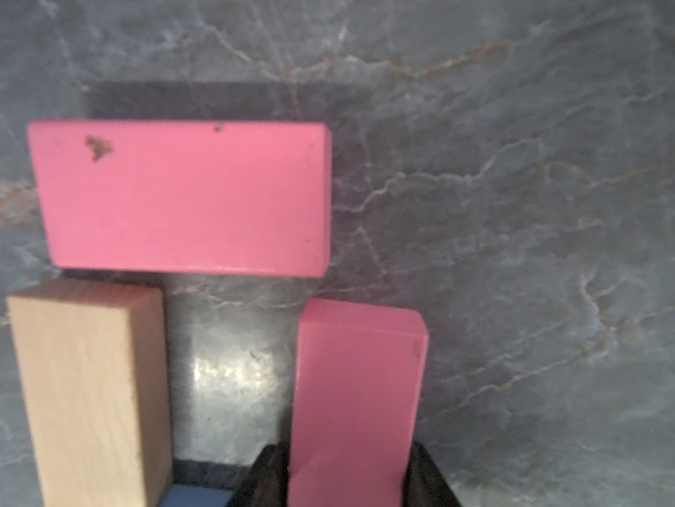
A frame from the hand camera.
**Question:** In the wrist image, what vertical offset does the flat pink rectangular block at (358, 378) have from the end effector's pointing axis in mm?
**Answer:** Up: 35 mm.

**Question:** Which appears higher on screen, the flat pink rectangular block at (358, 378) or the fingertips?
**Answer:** The flat pink rectangular block at (358, 378).

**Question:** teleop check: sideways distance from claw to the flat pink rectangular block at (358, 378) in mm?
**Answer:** Right: 4 mm.

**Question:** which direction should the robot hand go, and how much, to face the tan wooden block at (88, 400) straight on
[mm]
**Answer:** Left: 62 mm / up: 26 mm.

